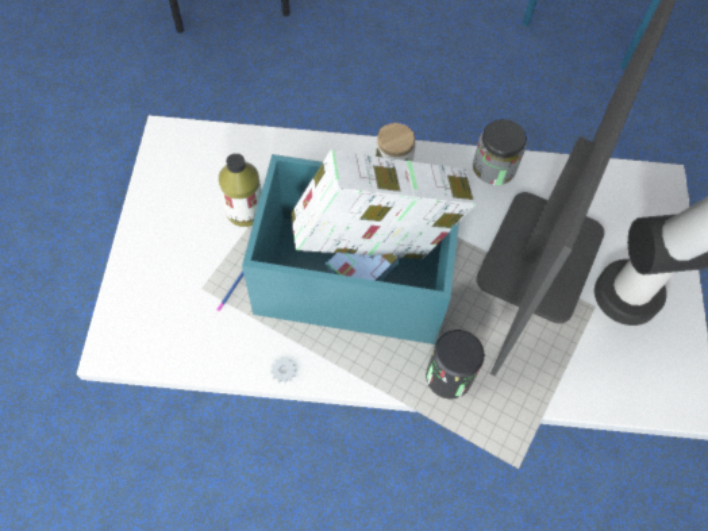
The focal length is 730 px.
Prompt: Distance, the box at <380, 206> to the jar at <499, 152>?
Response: 0.34 meters.

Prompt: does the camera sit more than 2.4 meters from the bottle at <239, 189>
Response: No.

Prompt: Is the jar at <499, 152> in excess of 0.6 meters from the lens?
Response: Yes.

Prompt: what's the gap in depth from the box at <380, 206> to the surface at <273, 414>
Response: 0.94 meters.

